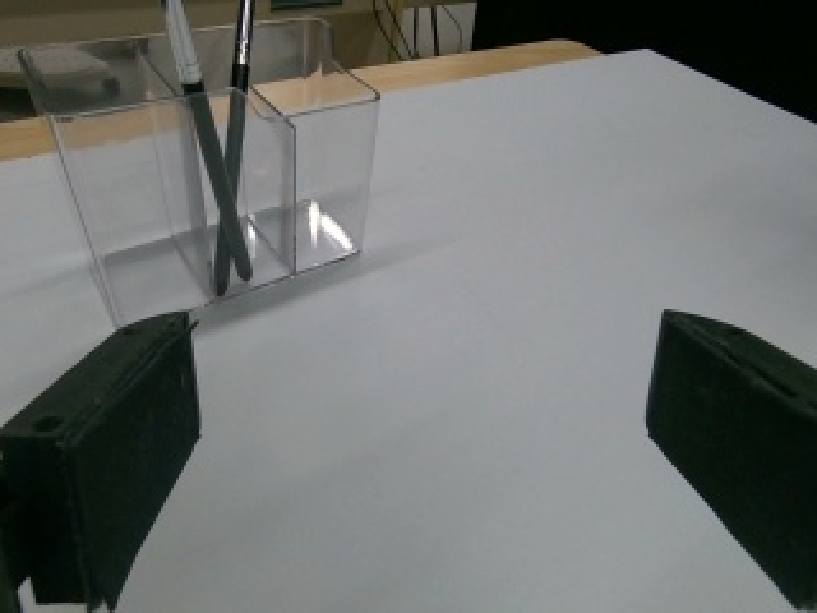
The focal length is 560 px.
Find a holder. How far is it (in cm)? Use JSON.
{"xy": [294, 139], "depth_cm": 22.1}
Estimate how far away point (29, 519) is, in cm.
6.2
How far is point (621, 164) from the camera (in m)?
0.397
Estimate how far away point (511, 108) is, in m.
0.448
